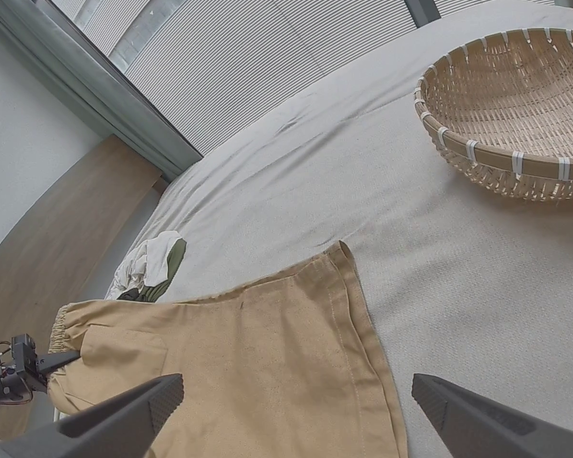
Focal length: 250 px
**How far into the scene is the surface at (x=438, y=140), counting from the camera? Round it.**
Approx. 19 centimeters.

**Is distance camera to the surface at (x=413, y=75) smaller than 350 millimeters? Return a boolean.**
False

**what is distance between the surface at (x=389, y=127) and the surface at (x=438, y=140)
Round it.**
Approx. 21 centimeters.

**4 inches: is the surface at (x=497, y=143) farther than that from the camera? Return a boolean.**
True

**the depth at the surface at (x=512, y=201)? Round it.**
Approx. 17 centimeters.

